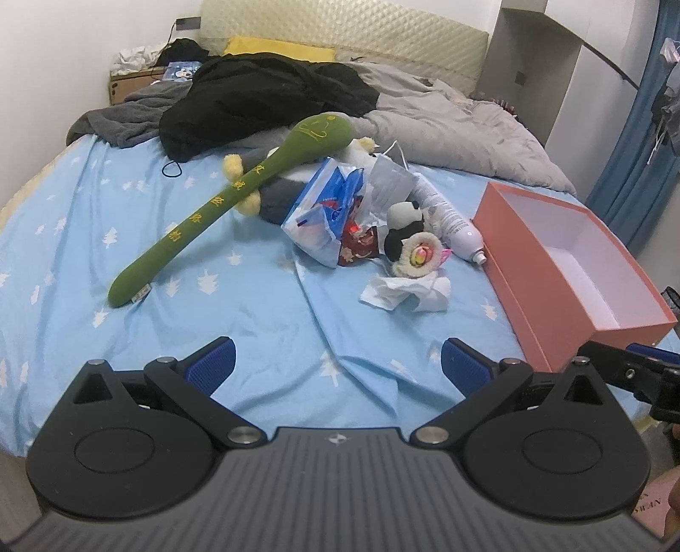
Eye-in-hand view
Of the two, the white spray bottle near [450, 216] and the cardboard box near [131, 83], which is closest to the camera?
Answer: white spray bottle
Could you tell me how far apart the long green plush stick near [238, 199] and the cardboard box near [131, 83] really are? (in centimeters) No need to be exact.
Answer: 163
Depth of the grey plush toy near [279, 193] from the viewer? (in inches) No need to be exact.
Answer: 17
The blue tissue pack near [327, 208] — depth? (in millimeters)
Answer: 396
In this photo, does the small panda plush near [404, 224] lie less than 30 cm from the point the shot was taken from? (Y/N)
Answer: N
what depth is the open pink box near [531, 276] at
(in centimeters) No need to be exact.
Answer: 38
